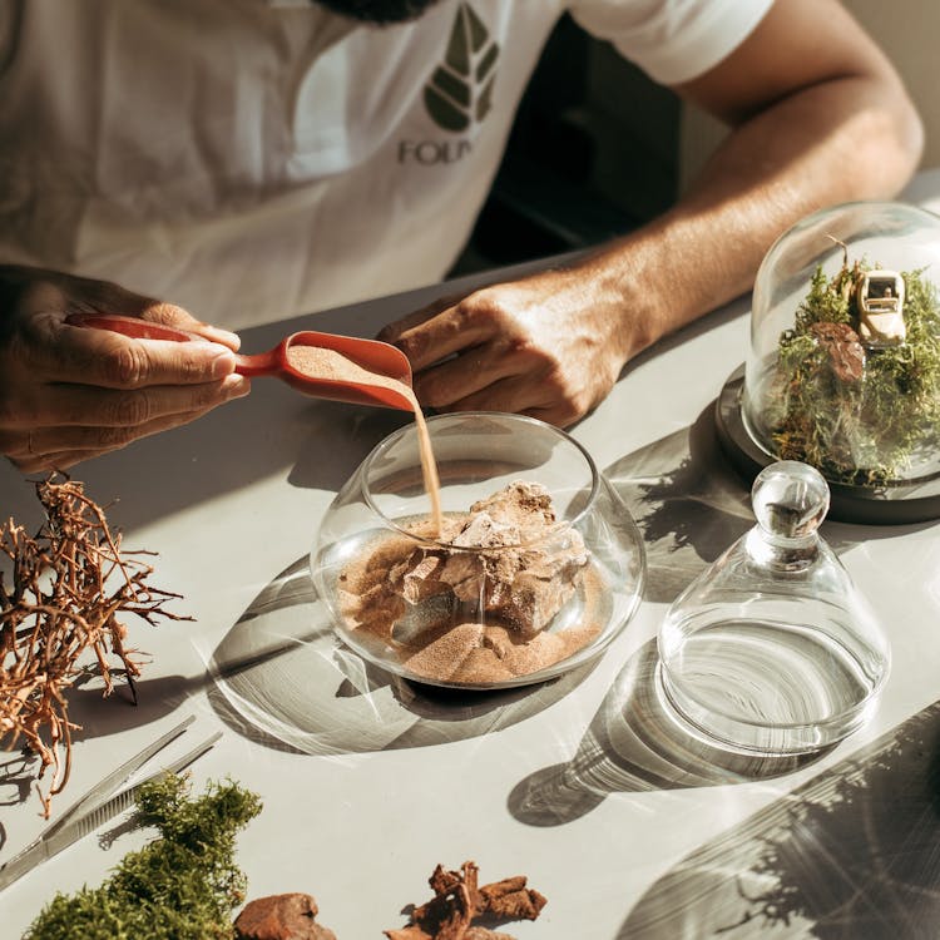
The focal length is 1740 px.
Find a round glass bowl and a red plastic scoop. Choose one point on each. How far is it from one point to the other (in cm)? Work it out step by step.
Round glass bowl: at (474, 583), depth ≈ 85.4 cm
Red plastic scoop: at (298, 361), depth ≈ 92.7 cm
Gap across the image ≈ 14.7 cm
Depth gap = 92.7 - 85.4 = 7.3 cm
Distance = √(gap across the image² + depth gap²) = √(14.7² + 7.3²) = 16.4 cm
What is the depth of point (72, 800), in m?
0.828
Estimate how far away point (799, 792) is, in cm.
82.3
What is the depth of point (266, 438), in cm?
103.3
